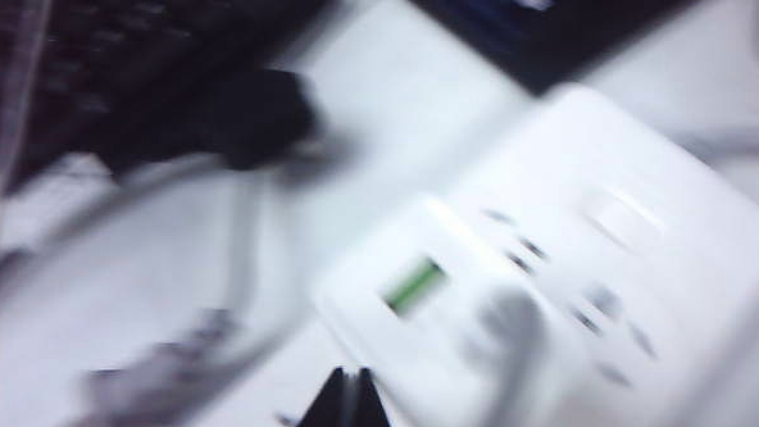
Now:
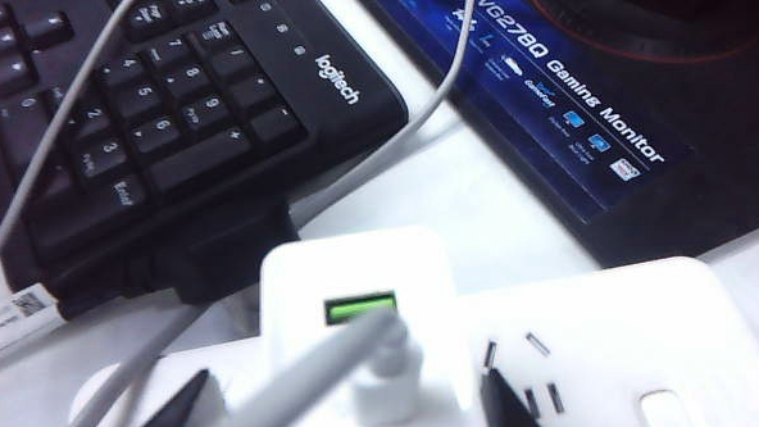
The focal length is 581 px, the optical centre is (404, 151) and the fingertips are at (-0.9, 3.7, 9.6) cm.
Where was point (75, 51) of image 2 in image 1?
out of view
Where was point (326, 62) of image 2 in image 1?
out of view
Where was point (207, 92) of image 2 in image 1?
[148, 1]
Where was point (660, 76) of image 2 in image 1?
out of view
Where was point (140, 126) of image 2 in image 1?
[92, 41]
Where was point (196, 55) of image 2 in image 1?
out of view
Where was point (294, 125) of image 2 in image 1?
[239, 16]
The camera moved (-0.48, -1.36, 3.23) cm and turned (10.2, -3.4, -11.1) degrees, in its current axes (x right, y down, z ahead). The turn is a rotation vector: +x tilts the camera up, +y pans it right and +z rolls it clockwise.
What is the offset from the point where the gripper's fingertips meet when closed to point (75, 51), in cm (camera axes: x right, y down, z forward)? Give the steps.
Same point in image 1: out of view, so can't triangulate
Estimated depth ~ 24.5 cm
Right of the camera = (x - centre x) * depth / focal length = (75 - 404) * 24.5 / 581 = -13.9 cm
Down from the camera = (y - centre y) * depth / focal length = (51 - 151) * 24.5 / 581 = -4.2 cm
Offset = (right, down, depth) - fingertips = (-13.9, -4.2, 24.5) - (-0.9, 3.7, 9.6) = (-13.0, -7.9, 14.9) cm
If I closed now, would that point be between the fingertips? no
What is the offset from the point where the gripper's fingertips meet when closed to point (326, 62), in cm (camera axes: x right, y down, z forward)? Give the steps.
Same point in image 1: out of view, so can't triangulate
Estimated depth ~ 24.2 cm
Right of the camera = (x - centre x) * depth / focal length = (326 - 404) * 24.2 / 581 = -3.2 cm
Down from the camera = (y - centre y) * depth / focal length = (62 - 151) * 24.2 / 581 = -3.7 cm
Offset = (right, down, depth) - fingertips = (-3.2, -3.7, 24.2) - (-0.9, 3.7, 9.6) = (-2.3, -7.4, 14.6) cm
If I closed now, would that point be between the fingertips? no
